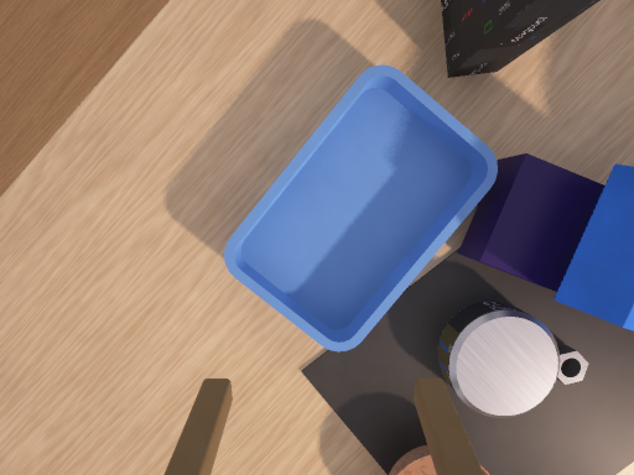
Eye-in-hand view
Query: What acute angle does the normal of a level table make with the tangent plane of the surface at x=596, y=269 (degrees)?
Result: 42°.
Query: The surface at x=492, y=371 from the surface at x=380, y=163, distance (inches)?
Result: 7.0 in.
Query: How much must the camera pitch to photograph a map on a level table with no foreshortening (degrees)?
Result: 5°.
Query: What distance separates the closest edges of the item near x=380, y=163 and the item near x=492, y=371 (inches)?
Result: 2.2 in.
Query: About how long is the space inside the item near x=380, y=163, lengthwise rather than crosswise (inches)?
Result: 6.8 in.
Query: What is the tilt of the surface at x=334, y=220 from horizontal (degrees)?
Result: 0°.
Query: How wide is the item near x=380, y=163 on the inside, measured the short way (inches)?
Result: 4.3 in.
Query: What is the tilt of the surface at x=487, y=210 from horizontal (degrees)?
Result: 90°.
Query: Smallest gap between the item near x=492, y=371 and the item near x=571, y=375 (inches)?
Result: 0.3 in.
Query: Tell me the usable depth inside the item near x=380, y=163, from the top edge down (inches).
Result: 1.2 in.
